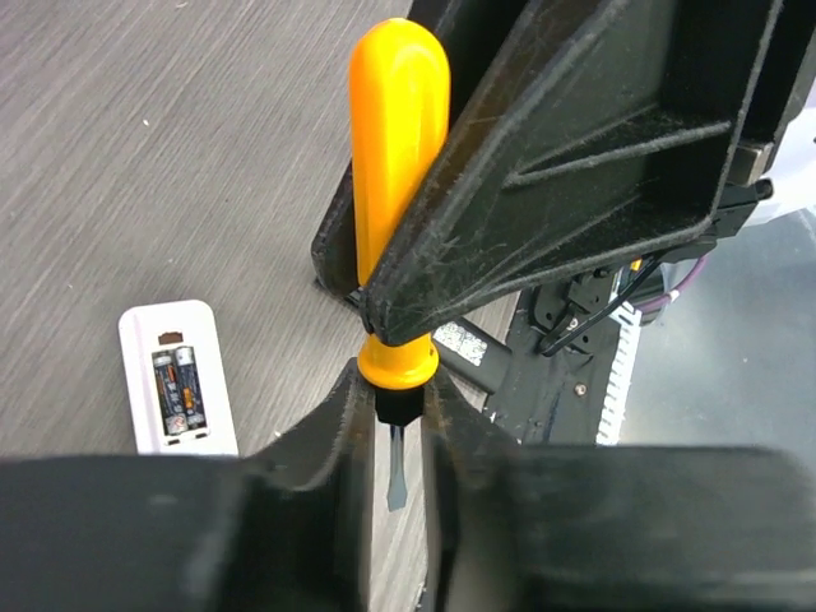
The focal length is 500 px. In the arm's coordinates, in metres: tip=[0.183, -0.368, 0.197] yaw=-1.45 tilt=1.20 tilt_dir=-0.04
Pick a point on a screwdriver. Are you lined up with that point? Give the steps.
Screwdriver: at (398, 69)
Spot straight below the gripper: (284, 415)
Error right in the picture ≈ -0.032 m (measured parallel to the ground, though from here the point appears right of the landing spot)
Error up in the picture ≈ 0.033 m
Picture right, in the arm's axes = (cos(yaw), sin(yaw)) = (cos(-1.45), sin(-1.45)) = (0.121, -0.993)
Picture up, in the arm's axes = (-sin(yaw), cos(yaw)) = (0.993, 0.121)
Move = error right · picture right + error up · picture up = -0.032 · (0.121, -0.993) + 0.033 · (0.993, 0.121) = (0.029, 0.036) m
Target = tip + move = (0.183, -0.368) + (0.029, 0.036) = (0.212, -0.332) m
Length of the move = √(0.029² + 0.036²) = 0.046 m
Lined up (within 0.02 m)? 0.046 ≥ 0.02, so no
